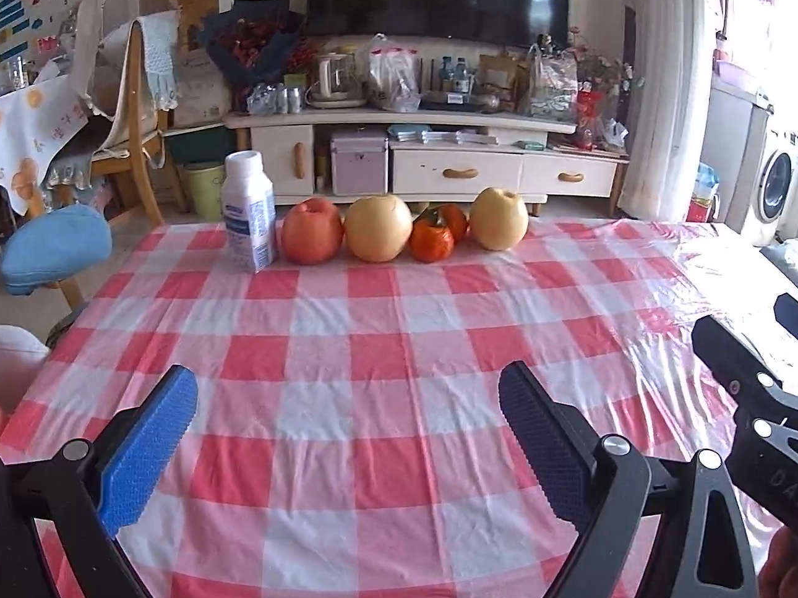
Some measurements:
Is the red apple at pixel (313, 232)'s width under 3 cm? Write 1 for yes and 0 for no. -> 0
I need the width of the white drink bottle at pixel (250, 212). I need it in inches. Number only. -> 2.3
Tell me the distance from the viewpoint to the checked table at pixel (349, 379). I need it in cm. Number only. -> 29.9
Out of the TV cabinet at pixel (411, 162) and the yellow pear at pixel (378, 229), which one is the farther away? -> TV cabinet
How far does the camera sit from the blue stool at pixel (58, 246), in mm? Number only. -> 578
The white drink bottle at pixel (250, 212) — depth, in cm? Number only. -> 39.6
